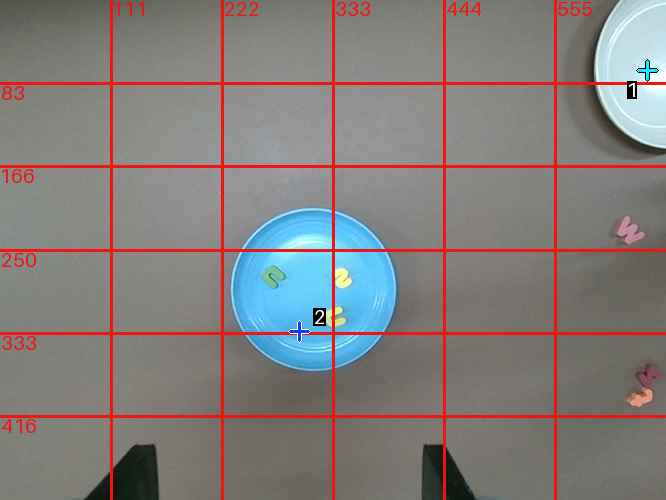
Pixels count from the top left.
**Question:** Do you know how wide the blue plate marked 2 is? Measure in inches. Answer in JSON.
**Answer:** {"answer_in": 7.8}

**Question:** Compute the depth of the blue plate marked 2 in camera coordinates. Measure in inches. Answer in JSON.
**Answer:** {"answer_in": 22.2}

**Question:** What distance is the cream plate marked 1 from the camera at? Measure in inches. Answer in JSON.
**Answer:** {"answer_in": 21.0}

